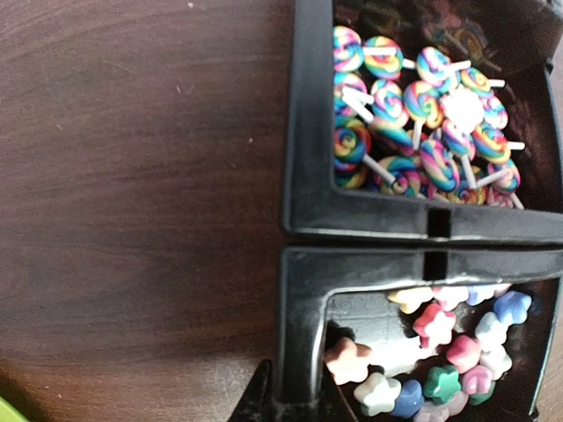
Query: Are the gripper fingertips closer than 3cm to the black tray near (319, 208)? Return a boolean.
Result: False
